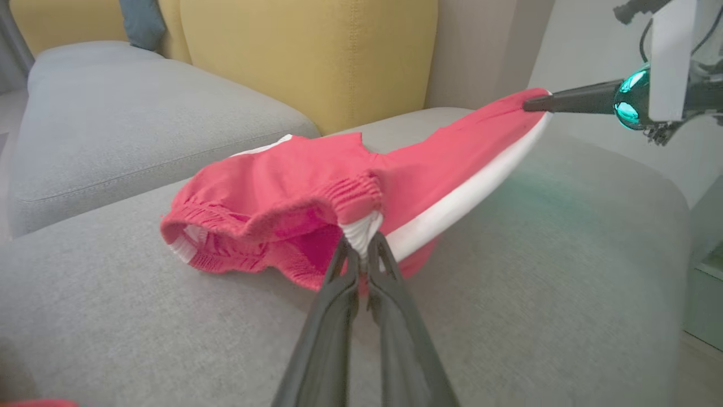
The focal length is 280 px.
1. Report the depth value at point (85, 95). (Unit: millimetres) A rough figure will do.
Around 654 mm
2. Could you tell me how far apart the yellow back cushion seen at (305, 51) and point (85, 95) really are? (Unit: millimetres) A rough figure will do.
Around 568 mm
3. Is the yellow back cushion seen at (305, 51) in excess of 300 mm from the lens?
Yes
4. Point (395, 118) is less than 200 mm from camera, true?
No
